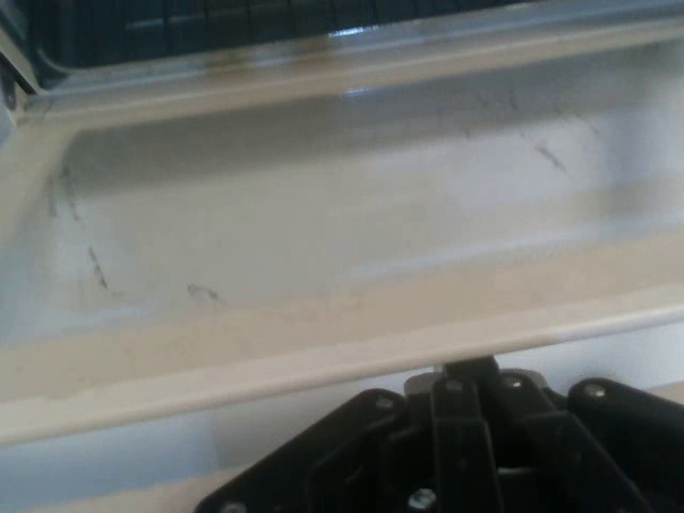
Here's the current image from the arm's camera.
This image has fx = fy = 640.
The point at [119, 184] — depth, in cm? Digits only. 37.9
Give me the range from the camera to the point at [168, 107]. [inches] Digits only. 15.0
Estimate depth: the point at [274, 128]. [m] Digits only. 0.391
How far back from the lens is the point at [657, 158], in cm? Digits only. 39.1
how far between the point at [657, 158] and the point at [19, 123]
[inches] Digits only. 14.4
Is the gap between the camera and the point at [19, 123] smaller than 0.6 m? Yep
